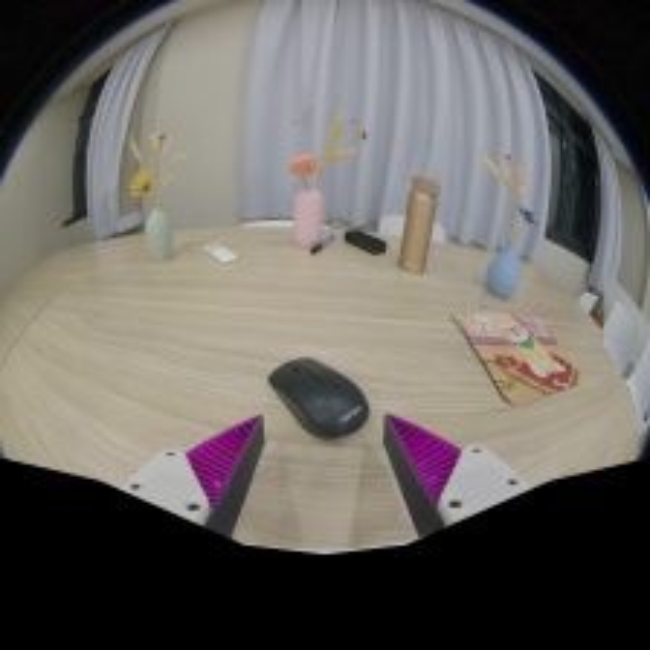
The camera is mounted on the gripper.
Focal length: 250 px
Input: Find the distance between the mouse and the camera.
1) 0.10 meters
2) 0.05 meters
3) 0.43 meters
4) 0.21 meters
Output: 4
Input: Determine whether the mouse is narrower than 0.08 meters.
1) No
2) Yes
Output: 2
